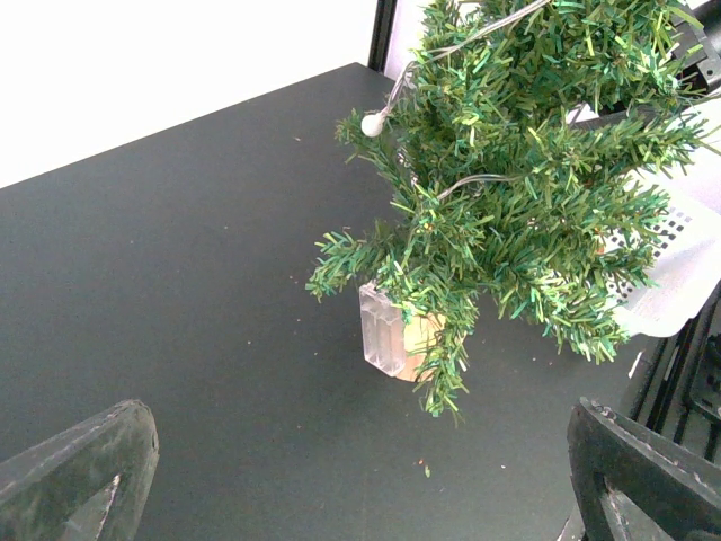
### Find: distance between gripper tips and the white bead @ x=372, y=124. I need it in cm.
The gap is 20.6 centimetres.

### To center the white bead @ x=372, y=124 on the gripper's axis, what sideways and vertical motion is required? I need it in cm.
It's 0.3 centimetres right and 3.8 centimetres up in the gripper's frame.

